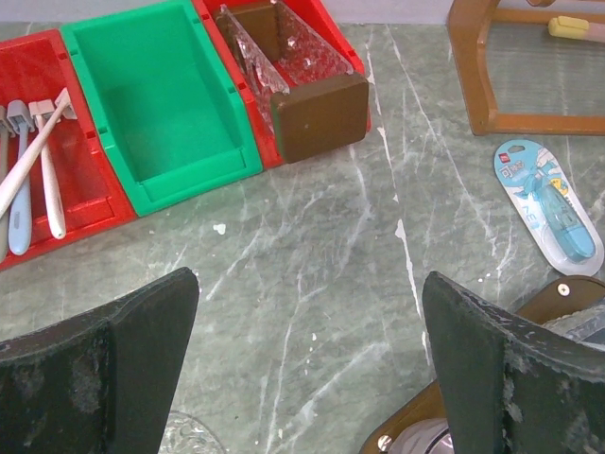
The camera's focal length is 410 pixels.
**distance the spot at pixel (x=576, y=132) and the spot at pixel (x=420, y=295)
A: 174 mm
B: 280 mm**
B

**Of the spot at pixel (x=576, y=132) and the spot at pixel (x=332, y=70), which sits deeper in the scene?
A: the spot at pixel (x=576, y=132)
B: the spot at pixel (x=332, y=70)**
A

**Is it the case that the spot at pixel (x=551, y=116) lies farther from the camera than the spot at pixel (x=24, y=252)?
A: No
B: Yes**
B

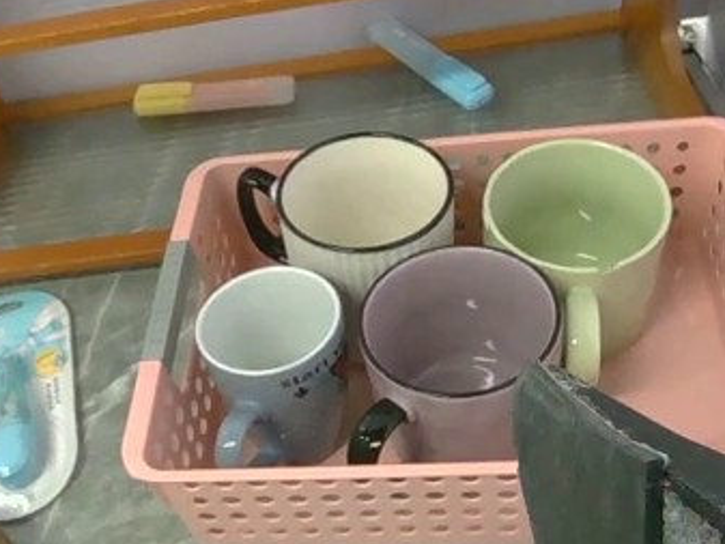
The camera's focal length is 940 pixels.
**distance the spot at pixel (x=431, y=218) and the spot at pixel (x=629, y=345)
A: 313 mm
B: 124 mm
C: 197 mm**
B

**Of the spot at pixel (x=9, y=37) and the spot at pixel (x=693, y=72), which sits deeper in the scene?
A: the spot at pixel (x=693, y=72)
B: the spot at pixel (x=9, y=37)**
A

**Is it the case that the spot at pixel (x=431, y=218) lies farther from the camera than the spot at pixel (x=117, y=99)?
A: No
B: Yes**
A

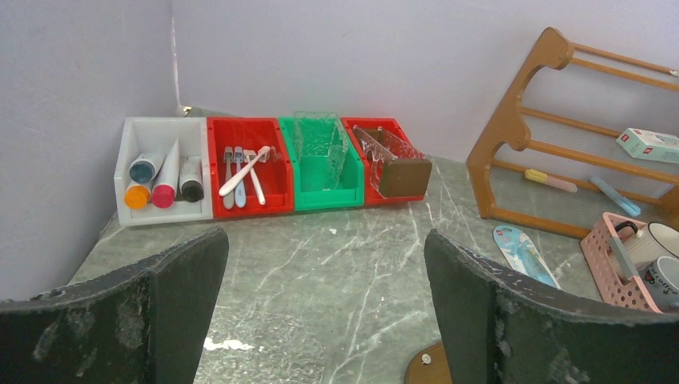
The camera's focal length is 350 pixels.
**distance the spot at pixel (x=339, y=266) and the spot at pixel (x=653, y=354)
A: 486 mm
B: 986 mm
C: 239 mm
D: 118 mm**
A

**Of the spot at pixel (x=537, y=127) and the spot at pixel (x=653, y=354), which sits deeper in the scene?
A: the spot at pixel (x=537, y=127)
B: the spot at pixel (x=653, y=354)**
A

**Is it the case that the spot at pixel (x=323, y=158) lies farther from the camera than the spot at pixel (x=339, y=266)?
A: Yes
B: No**
A

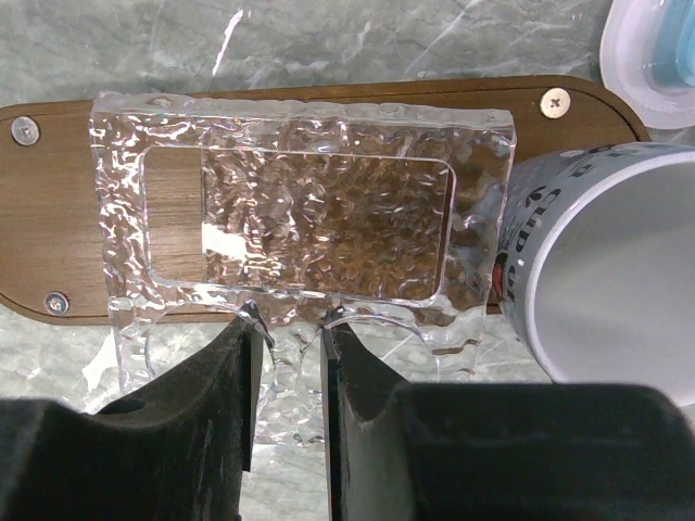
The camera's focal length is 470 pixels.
**distance the spot at pixel (x=582, y=242) and the spot at pixel (x=557, y=193)
A: 83 mm
B: 50 mm
C: 138 mm
D: 229 mm**
A

**Of the spot at pixel (x=582, y=242) and the spot at pixel (x=557, y=193), which sits deeper in the scene?
A: the spot at pixel (x=557, y=193)
B: the spot at pixel (x=582, y=242)**
B

**Is it the case that the spot at pixel (x=257, y=192) lies farther from the camera than the spot at pixel (x=74, y=309)?
A: Yes
B: No**
B

